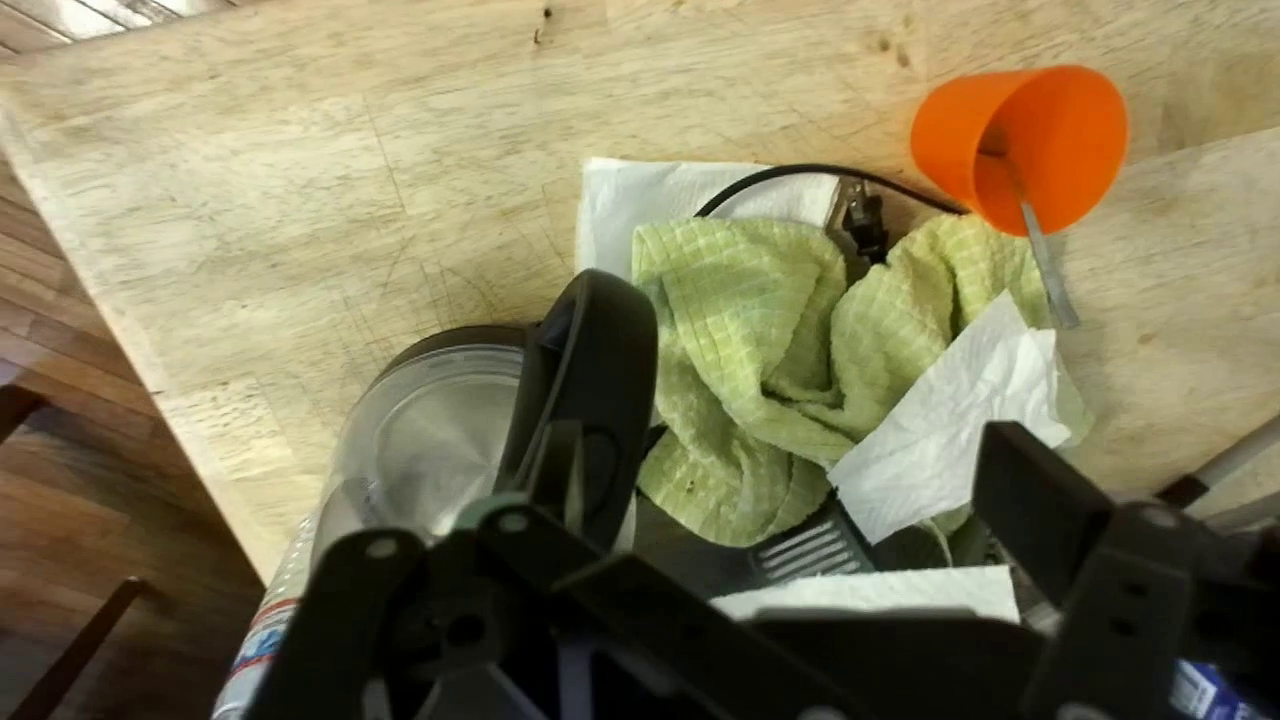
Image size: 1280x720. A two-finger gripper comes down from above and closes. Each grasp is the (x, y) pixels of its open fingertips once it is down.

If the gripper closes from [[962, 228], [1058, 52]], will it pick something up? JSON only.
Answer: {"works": true}

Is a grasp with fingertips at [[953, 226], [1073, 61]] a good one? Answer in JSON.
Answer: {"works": true}

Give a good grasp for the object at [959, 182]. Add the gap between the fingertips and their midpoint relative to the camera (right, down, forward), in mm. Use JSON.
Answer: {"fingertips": [[968, 232], [1052, 48]], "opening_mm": 90, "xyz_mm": [178, -108, 360]}

